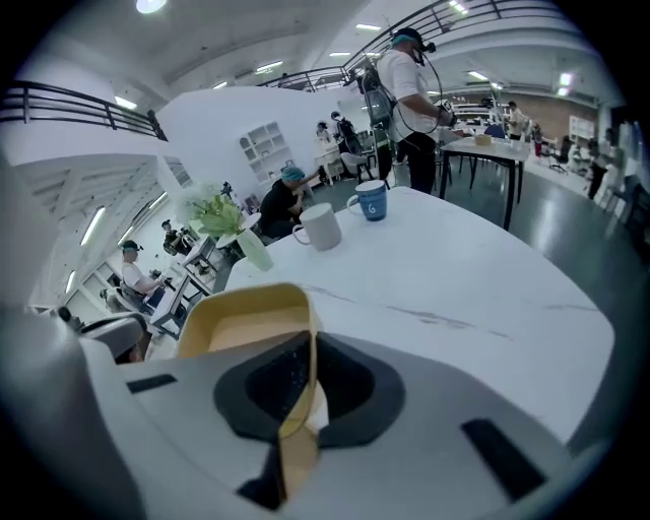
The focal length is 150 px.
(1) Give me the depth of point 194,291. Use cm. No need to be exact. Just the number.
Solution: 195
